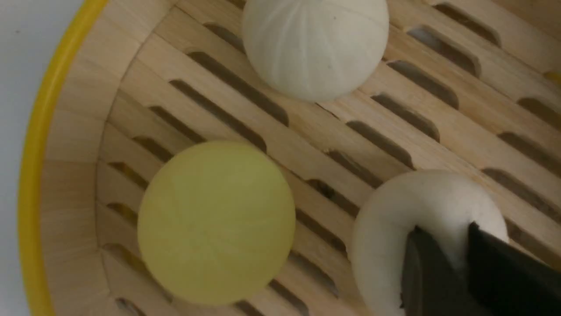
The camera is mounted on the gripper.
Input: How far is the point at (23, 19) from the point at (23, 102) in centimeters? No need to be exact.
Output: 5
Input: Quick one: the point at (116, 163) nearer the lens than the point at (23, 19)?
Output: yes
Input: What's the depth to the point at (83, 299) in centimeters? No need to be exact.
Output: 16
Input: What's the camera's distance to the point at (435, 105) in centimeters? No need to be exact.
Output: 16
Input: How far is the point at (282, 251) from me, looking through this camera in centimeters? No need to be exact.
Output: 15
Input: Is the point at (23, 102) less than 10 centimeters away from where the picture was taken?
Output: no
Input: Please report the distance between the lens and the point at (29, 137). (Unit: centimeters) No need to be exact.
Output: 15
